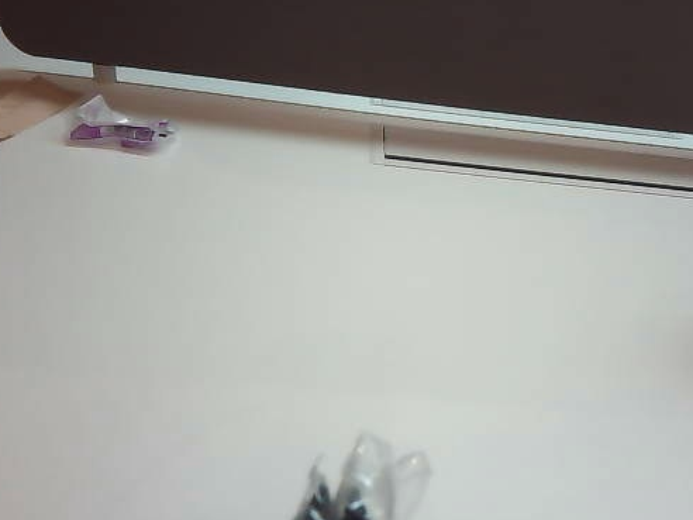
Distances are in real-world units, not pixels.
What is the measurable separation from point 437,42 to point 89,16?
0.365 metres

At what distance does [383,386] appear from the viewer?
343mm

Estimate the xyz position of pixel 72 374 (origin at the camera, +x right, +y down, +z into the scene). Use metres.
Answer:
(-0.137, 0.057, 0.335)

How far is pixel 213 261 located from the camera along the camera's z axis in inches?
17.25

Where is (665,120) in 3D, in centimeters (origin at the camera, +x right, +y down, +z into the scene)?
(37.0, -16.2, 71.8)

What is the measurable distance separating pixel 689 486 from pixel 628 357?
9.9 centimetres

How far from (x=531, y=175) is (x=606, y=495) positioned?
39.5cm

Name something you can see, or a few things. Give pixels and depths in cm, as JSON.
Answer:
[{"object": "packet", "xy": [119, 131], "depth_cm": 59.3}]

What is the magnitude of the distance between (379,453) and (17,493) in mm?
152

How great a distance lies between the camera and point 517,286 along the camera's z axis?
443mm

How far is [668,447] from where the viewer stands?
0.320 m

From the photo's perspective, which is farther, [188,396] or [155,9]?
[155,9]

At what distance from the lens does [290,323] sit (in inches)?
15.17

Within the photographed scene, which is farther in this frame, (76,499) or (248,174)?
(248,174)

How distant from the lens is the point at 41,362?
0.340 metres

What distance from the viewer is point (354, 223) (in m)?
0.505

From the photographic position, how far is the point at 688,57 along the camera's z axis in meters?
0.673

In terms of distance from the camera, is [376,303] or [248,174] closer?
[376,303]
